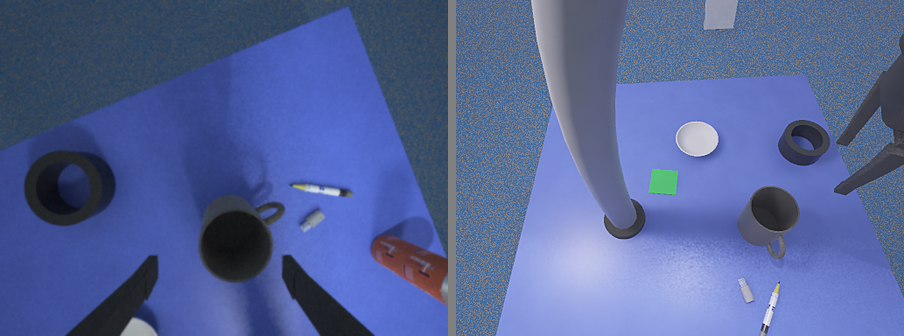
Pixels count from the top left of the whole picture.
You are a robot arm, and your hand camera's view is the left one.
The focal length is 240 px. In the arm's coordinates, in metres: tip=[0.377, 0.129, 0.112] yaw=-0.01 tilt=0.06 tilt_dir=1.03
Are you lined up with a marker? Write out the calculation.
Marker: at (324, 190)
Going straight down, the gripper lands at: (217, 214)
Gap right in the image ≈ 0.178 m
Gap up in the image ≈ 0.015 m
Image right, in the arm's axes = (cos(yaw), sin(yaw)) = (cos(-0.01), sin(-0.01)) = (1.000, -0.010)
Image up, in the arm's axes = (-sin(yaw), cos(yaw)) = (0.010, 1.000)
Move = gap right · image right + gap up · image up = 0.178 · (1.000, -0.010) + 0.015 · (0.010, 1.000) = (0.178, 0.013) m
New position = tip + move = (0.377, 0.129) + (0.178, 0.013) = (0.555, 0.142) m
Length of the move = √(0.178² + 0.013²) = 0.178 m
Lined up (within 0.02 m)? 0.178 ≥ 0.02, so no
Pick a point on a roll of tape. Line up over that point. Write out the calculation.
Roll of tape: at (48, 190)
Going straight down, the gripper lands at: (217, 214)
Gap right in the image ≈ -0.255 m
Gap up in the image ≈ 0.016 m
Image right, in the arm's axes = (cos(yaw), sin(yaw)) = (cos(-0.01), sin(-0.01)) = (1.000, -0.010)
Image up, in the arm's axes = (-sin(yaw), cos(yaw)) = (0.010, 1.000)
Move = gap right · image right + gap up · image up = -0.255 · (1.000, -0.010) + 0.016 · (0.010, 1.000) = (-0.255, 0.019) m
New position = tip + move = (0.377, 0.129) + (-0.255, 0.019) = (0.122, 0.148) m
Length of the move = √((-0.255)² + 0.019²) = 0.256 m
Lined up already (within 0.02 m)? 0.256 ≥ 0.02, so no
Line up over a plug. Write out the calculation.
Plug: at (312, 220)
Going straight down, the gripper lands at: (217, 214)
Gap right in the image ≈ 0.158 m
Gap up in the image ≈ -0.034 m
Image right, in the arm's axes = (cos(yaw), sin(yaw)) = (cos(-0.01), sin(-0.01)) = (1.000, -0.010)
Image up, in the arm's axes = (-sin(yaw), cos(yaw)) = (0.010, 1.000)
Move = gap right · image right + gap up · image up = 0.158 · (1.000, -0.010) + (-0.034) · (0.010, 1.000) = (0.158, -0.036) m
New position = tip + move = (0.377, 0.129) + (0.158, -0.036) = (0.535, 0.093) m
Length of the move = √(0.158² + (-0.036)²) = 0.162 m
Lined up already (within 0.02 m)? 0.162 ≥ 0.02, so no
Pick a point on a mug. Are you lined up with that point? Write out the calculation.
Mug: at (236, 238)
Going straight down, the gripper lands at: (217, 214)
Gap right in the image ≈ 0.035 m
Gap up in the image ≈ -0.067 m
Image right, in the arm's axes = (cos(yaw), sin(yaw)) = (cos(-0.01), sin(-0.01)) = (1.000, -0.010)
Image up, in the arm's axes = (-sin(yaw), cos(yaw)) = (0.010, 1.000)
Move = gap right · image right + gap up · image up = 0.035 · (1.000, -0.010) + (-0.067) · (0.010, 1.000) = (0.034, -0.067) m
New position = tip + move = (0.377, 0.129) + (0.034, -0.067) = (0.411, 0.062) m
Length of the move = √(0.034² + (-0.067)²) = 0.075 m
Lined up (within 0.02 m)? 0.075 ≥ 0.02, so no
